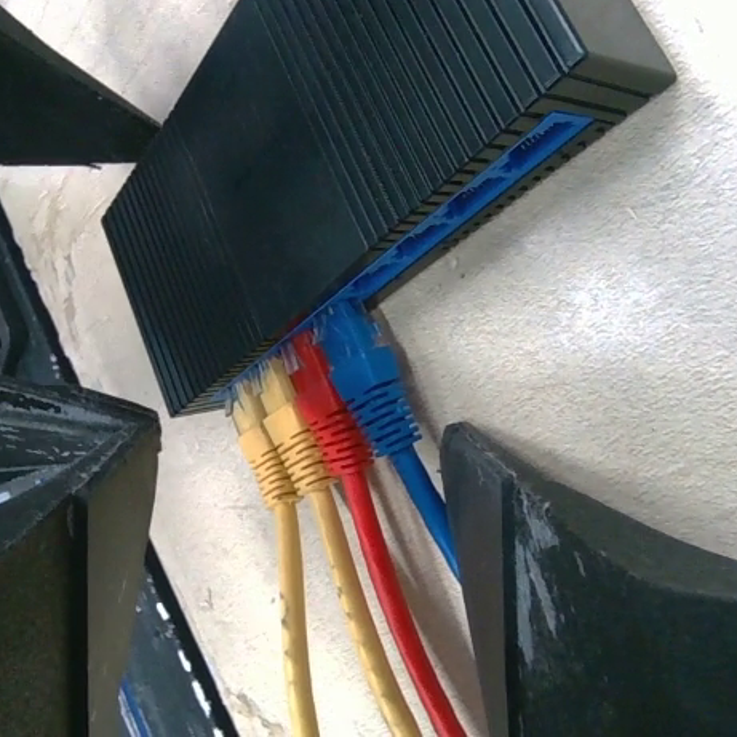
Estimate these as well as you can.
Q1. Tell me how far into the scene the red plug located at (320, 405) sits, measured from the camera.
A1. 16.2 cm

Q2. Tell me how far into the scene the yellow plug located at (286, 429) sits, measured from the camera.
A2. 17.1 cm

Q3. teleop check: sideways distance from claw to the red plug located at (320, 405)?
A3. 0.5 cm to the right

